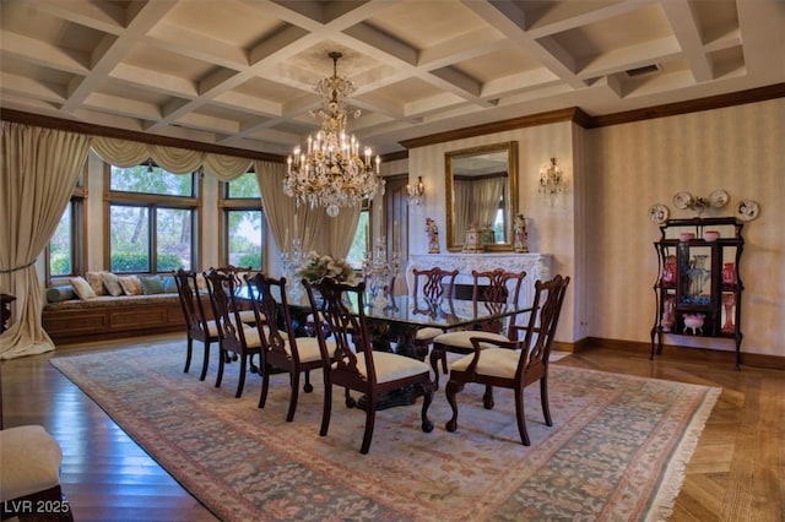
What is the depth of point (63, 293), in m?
6.066
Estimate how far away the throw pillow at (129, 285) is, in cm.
684.0
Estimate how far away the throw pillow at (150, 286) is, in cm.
708.0
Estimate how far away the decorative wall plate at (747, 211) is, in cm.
480.9
